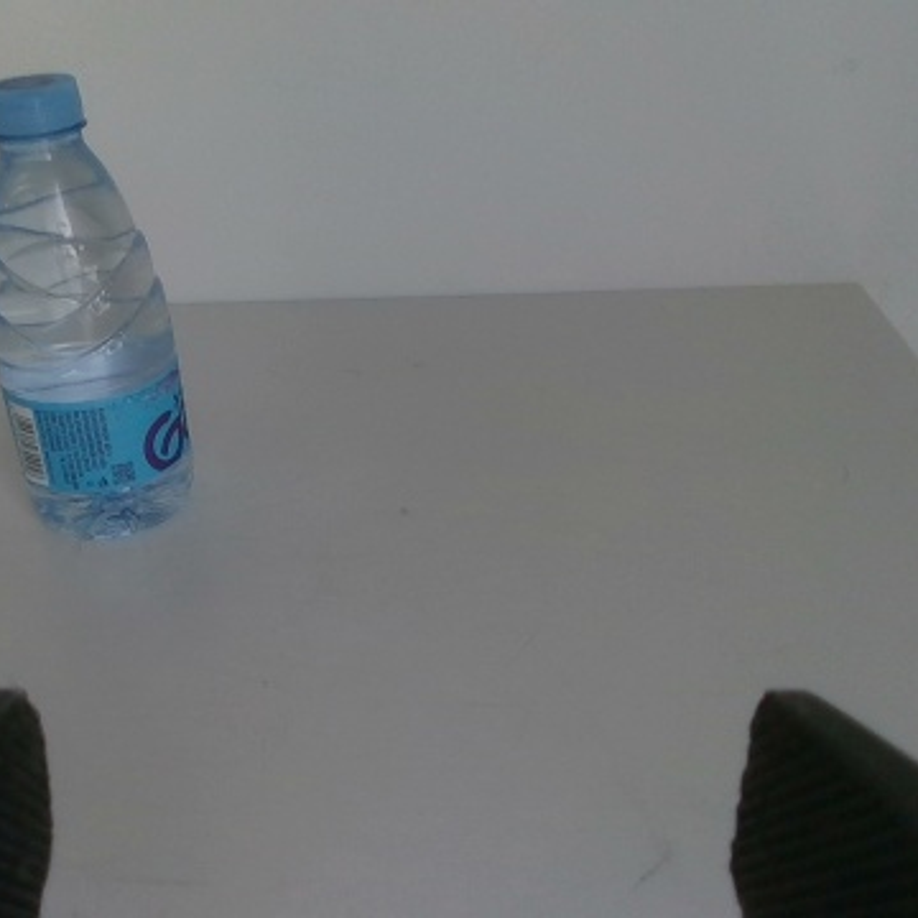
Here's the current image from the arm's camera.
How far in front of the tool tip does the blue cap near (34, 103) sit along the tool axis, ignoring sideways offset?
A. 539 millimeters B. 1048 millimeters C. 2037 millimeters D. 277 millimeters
D. 277 millimeters
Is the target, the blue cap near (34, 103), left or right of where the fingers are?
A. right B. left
B. left
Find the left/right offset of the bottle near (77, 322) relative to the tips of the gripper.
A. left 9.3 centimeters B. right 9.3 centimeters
A. left 9.3 centimeters
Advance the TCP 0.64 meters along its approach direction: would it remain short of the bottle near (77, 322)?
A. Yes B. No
B. No
